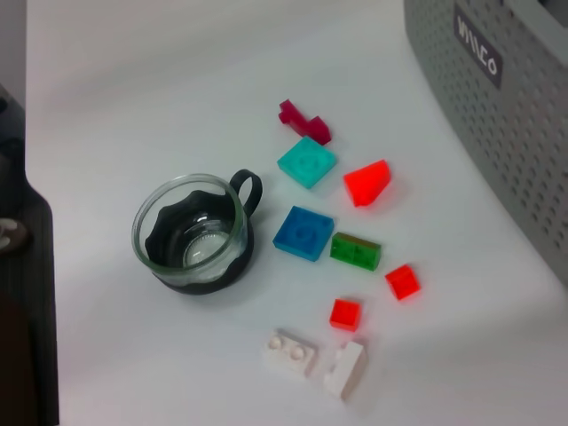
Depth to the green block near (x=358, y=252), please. 351 mm.
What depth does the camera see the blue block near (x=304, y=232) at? 367 mm.
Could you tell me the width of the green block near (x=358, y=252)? 17 mm.
